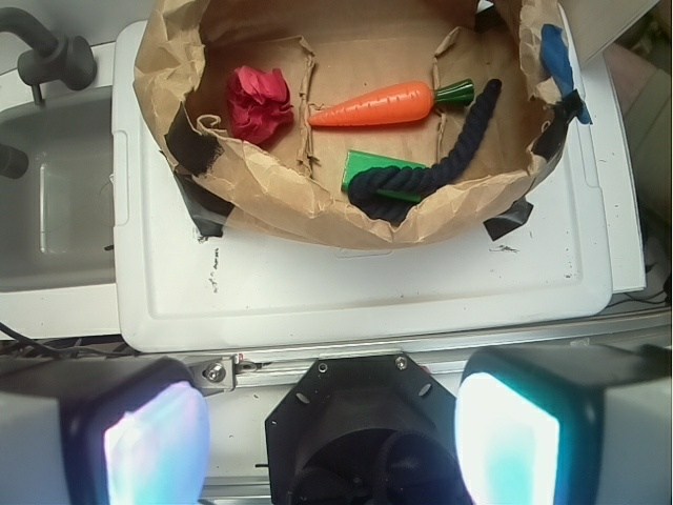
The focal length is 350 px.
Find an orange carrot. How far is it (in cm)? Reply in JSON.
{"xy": [403, 102], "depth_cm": 26.3}
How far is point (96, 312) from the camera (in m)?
0.291
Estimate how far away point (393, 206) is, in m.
0.262
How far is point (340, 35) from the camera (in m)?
0.291
